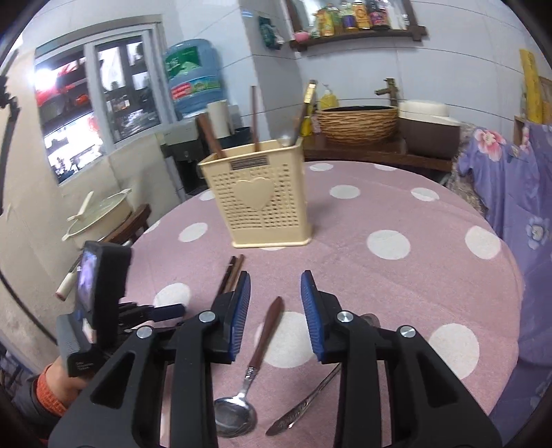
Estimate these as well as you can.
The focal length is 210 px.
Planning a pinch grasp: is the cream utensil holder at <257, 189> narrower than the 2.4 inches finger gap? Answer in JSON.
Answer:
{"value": false}
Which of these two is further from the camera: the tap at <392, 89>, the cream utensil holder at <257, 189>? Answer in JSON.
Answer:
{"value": "tap"}
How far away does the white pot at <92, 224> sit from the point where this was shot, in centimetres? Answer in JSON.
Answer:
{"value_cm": 47.8}
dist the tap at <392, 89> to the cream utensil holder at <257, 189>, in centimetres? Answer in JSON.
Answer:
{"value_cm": 95.4}
